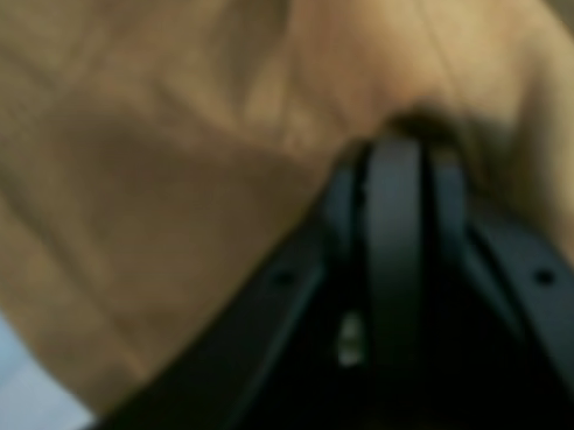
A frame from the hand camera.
**Question:** For this photo, is the spot at 534,152 or the spot at 525,284 closer to the camera?
**Answer:** The spot at 525,284.

**Question:** For this photo, is the spot at 230,336 or the spot at 160,275 closer to the camera?
**Answer:** The spot at 230,336.

**Question:** Find the depth of the spot at 63,328. Give it in inches. Roughly is fine.
**Answer:** ~6 inches.

**Question:** Give me the direct distance from the spot at 525,284 to the spot at 160,275. Give it in inches. Roughly is fine.
**Answer:** ~3 inches.

**Question:** How far is the spot at 30,303 from me, looking through this camera? Give it in inches. Roughly is fine.
**Answer:** ~6 inches.

**Question:** Guess how far the spot at 141,63 is from the lens. Give it in inches. Roughly is fine.
**Answer:** ~5 inches.

**Question:** Calculate the distance from the spot at 534,152 to the spot at 63,328. Give it in inches. Roughly is fine.
**Answer:** ~4 inches.

**Question:** distance the spot at 230,336 and the spot at 30,303
Give it in inches. Roughly is fine.
**Answer:** ~3 inches.

